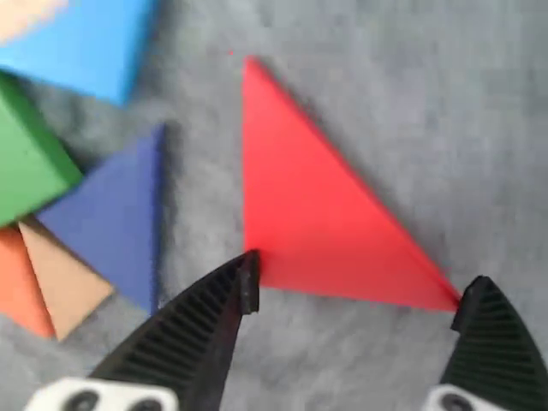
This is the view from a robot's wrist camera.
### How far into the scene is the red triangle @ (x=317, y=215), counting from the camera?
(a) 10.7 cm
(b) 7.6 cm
(a)

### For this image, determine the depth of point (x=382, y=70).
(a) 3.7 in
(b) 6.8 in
(a)

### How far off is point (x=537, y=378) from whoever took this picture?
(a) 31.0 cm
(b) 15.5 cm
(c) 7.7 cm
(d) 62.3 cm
(c)

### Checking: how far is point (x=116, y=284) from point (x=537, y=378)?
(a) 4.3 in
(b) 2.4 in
(a)

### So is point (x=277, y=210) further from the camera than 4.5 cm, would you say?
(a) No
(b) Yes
(b)

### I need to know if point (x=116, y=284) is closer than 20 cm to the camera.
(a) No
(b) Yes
(b)

